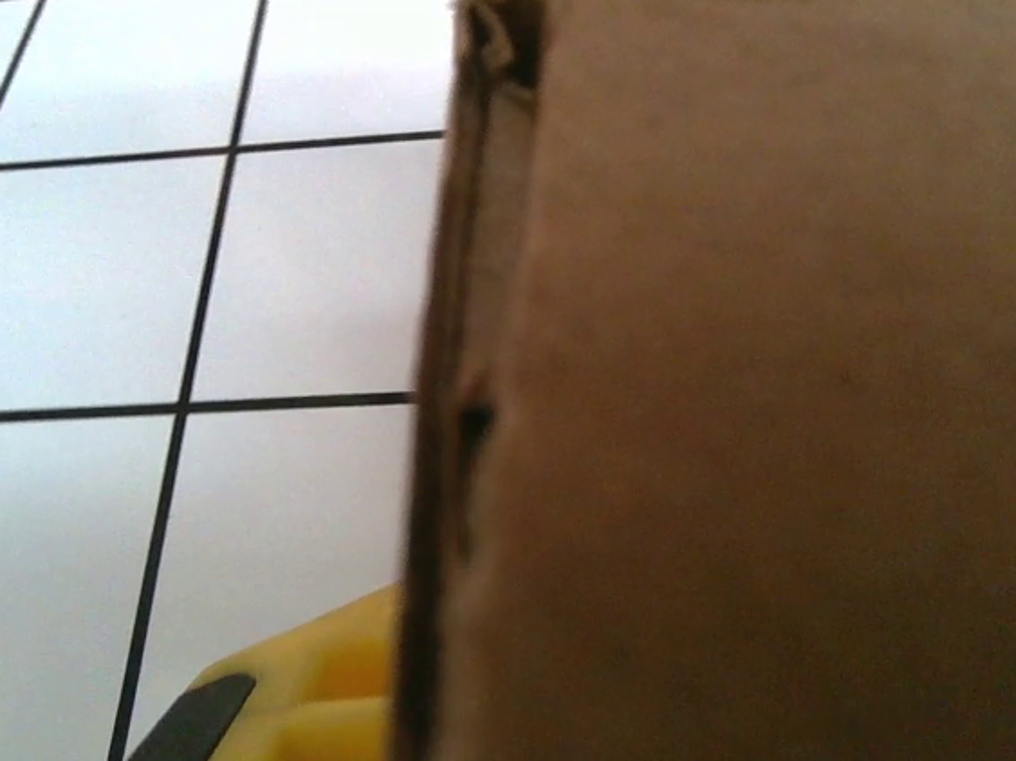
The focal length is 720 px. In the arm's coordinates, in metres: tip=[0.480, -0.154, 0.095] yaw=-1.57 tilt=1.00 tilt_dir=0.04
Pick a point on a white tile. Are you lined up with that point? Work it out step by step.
White tile: at (58, 300)
Spot straight below the gripper: (512, 669)
Offset right in the picture: about -0.145 m
Offset up in the picture: about 0.108 m
Picture right, in the arm's axes = (cos(yaw), sin(yaw)) = (cos(-1.57), sin(-1.57)) = (0.001, -1.000)
Picture up, in the arm's axes = (-sin(yaw), cos(yaw)) = (1.000, 0.001)
Move = offset right * picture right + offset up * picture up = -0.145 * (0.001, -1.000) + 0.108 * (1.000, 0.001) = (0.108, 0.145) m
Target = tip + move = (0.480, -0.154) + (0.108, 0.145) = (0.588, -0.009) m
Length of the move = sqrt(0.108^2 + 0.145^2) = 0.181 m
Lined up (within 0.02 m)? 0.181 >= 0.02, so no
